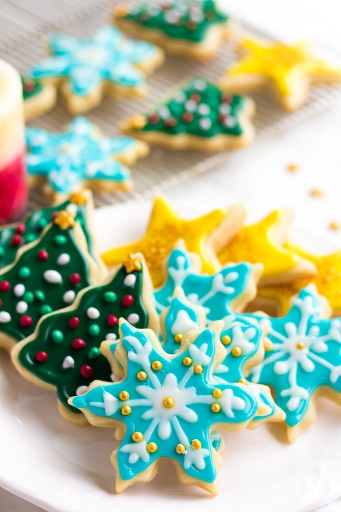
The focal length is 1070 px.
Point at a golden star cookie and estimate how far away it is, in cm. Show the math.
Location: (184, 230)
Edges: (103, 257), (242, 220)
Apparent span = sqrt((242 - 103)**2 + (257 - 220)**2) = 144 px
Physical span ~ 7.0 cm
Depth = focal length * physical span / apparent span = 1070 * 7.0 / 144 = 52.0 cm
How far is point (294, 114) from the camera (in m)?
0.677
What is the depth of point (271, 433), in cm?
46.1
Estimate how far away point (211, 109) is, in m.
0.647
